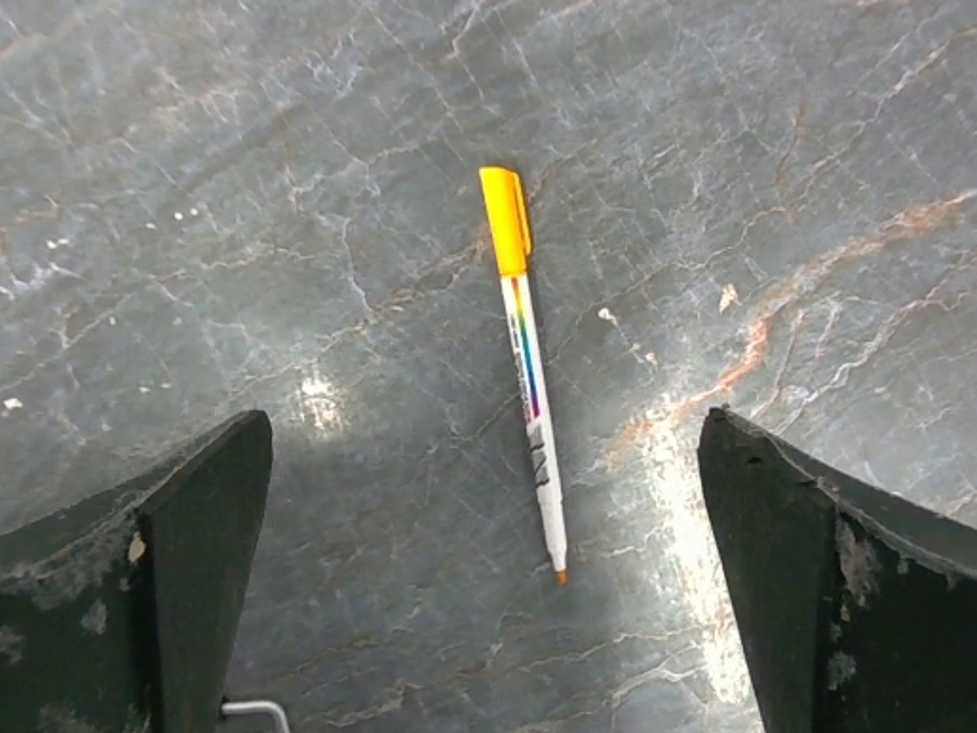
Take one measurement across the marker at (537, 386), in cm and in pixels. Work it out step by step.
True span ≈ 15.6 cm
Opposite edges: (498, 167), (566, 544)
Span in the image = sqrt((566 - 498)^2 + (544 - 167)^2) = 383 px
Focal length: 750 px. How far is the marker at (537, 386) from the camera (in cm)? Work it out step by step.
Depth = focal length * true span / span in the image = 750 * 15.6 / 383 = 30.5 cm
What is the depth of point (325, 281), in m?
0.311
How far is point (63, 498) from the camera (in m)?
0.333
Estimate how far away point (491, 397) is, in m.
0.308
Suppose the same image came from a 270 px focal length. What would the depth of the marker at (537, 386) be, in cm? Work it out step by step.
Depth = focal length * true span / span in the image = 270 * 15.6 / 383 = 11.0 cm
